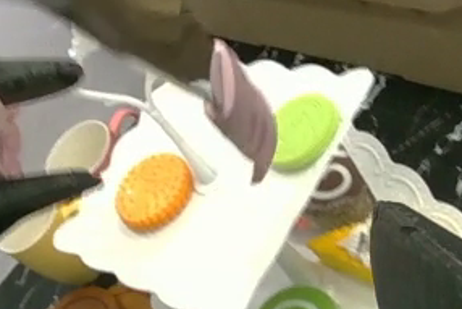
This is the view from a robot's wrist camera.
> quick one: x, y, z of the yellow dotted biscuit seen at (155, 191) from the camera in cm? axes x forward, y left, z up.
[38.4, 2.8, -3.2]
